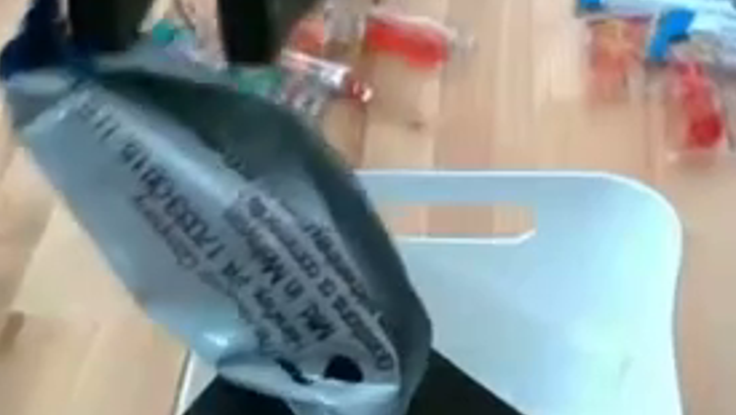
i need the depth for the candy packet seen at (x=236, y=244)
[centimetres]
=> 8 cm
i need the depth for the spot at (x=153, y=143)
[centimetres]
=> 7 cm
i need the depth for the spot at (x=689, y=57)
[centimetres]
=> 41 cm
i need the depth for the spot at (x=539, y=220)
[centimetres]
=> 29 cm
i need the depth for the spot at (x=183, y=309)
[centimetres]
=> 8 cm
i need the depth for the spot at (x=729, y=212)
[centimetres]
=> 37 cm
Guess how far the spot at (x=25, y=108) is from the lens. [centimetres]
=> 7 cm
